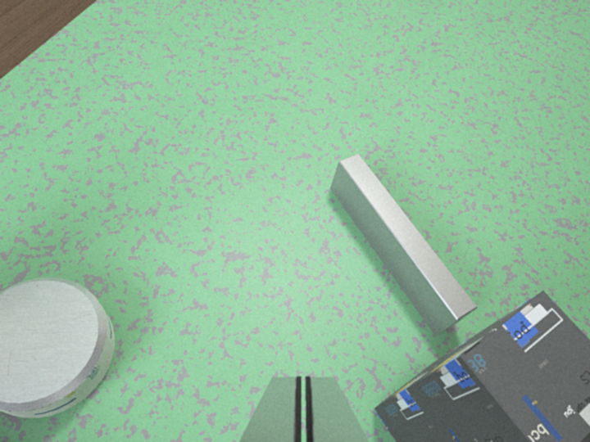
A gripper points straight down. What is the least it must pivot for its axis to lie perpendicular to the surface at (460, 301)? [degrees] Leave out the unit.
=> 0
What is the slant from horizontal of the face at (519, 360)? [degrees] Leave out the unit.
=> 0
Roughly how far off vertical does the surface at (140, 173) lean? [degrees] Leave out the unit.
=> 90
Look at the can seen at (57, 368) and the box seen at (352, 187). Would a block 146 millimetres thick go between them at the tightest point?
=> Yep.
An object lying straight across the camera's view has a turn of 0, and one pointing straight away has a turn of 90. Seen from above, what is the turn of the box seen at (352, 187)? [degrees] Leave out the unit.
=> 60
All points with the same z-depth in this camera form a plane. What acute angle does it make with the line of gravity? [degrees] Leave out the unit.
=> 59
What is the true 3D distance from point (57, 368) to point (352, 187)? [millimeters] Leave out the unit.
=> 245
